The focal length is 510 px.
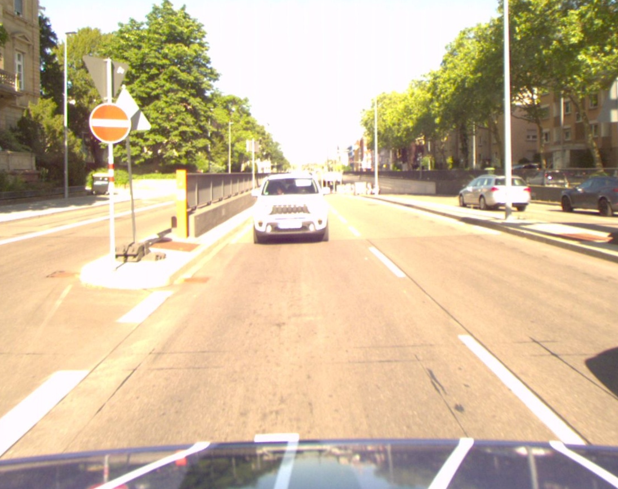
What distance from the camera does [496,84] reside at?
3868 centimetres

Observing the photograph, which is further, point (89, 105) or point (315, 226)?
point (89, 105)

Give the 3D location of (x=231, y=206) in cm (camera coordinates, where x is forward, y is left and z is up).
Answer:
(1842, 285, 141)

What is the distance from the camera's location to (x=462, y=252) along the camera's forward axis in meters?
10.2

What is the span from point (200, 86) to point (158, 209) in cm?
1917

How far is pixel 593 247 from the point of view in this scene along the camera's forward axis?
31.2ft

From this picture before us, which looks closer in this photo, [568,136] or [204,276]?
[204,276]

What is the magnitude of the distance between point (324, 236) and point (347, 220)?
4951mm

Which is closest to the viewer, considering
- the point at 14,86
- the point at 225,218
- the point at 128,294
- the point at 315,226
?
the point at 128,294

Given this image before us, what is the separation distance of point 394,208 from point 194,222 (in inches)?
497

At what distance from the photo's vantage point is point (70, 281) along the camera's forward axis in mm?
8212

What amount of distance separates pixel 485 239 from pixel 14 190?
19.7 meters

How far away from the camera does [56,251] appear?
10.9 m

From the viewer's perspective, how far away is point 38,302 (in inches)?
274

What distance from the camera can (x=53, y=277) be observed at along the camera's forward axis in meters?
8.44

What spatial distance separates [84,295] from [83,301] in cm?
23

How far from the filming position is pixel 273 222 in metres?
11.6

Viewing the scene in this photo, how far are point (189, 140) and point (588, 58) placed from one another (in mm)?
26530

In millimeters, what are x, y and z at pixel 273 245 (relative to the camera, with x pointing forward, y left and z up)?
(12842, 930, 13)

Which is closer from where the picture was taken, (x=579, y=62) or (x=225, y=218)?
(x=225, y=218)

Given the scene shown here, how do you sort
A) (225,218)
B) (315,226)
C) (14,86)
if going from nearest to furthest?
(315,226) → (225,218) → (14,86)

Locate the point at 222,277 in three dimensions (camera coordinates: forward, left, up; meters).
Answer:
(8.96, 1.53, -0.54)

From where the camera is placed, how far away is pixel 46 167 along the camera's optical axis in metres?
28.4
